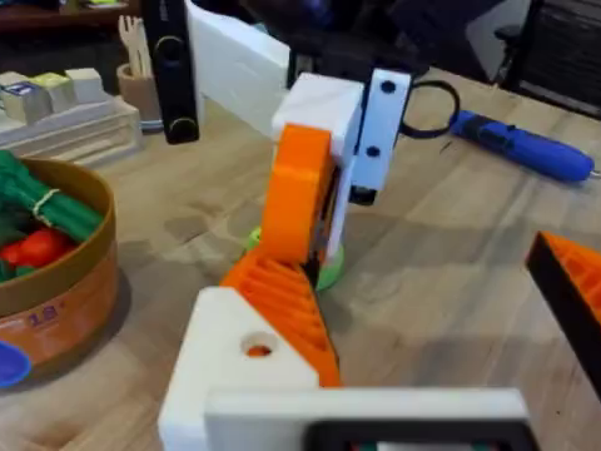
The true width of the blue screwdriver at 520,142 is 5 centimeters.
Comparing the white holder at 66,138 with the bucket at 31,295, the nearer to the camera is the bucket.
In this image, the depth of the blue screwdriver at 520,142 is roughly 63 centimeters.
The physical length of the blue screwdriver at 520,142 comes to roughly 20 centimeters.
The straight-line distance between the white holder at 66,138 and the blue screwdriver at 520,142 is 57 centimeters.
